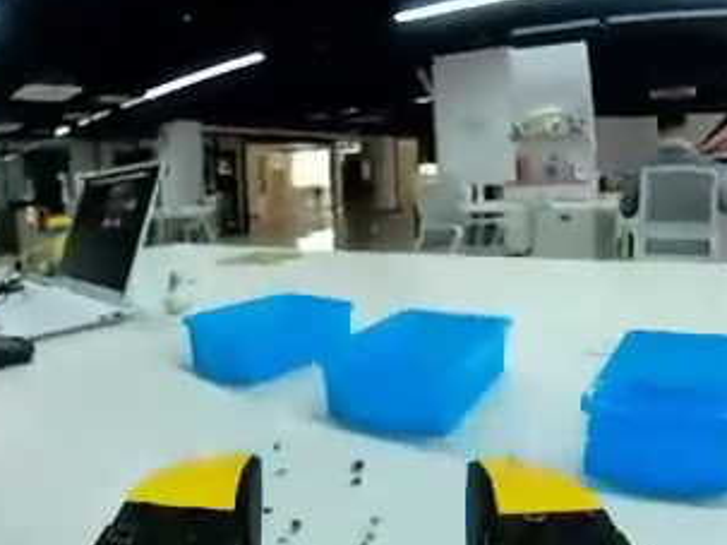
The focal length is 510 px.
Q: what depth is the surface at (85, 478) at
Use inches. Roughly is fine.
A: 12 in
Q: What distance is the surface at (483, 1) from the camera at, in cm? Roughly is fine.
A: 344 cm
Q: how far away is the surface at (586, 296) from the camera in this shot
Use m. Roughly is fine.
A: 0.74 m
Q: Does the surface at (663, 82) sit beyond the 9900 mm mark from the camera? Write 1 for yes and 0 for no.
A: 0
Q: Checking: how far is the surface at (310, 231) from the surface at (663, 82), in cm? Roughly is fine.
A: 374 cm
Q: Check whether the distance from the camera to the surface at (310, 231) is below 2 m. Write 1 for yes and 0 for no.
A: 0
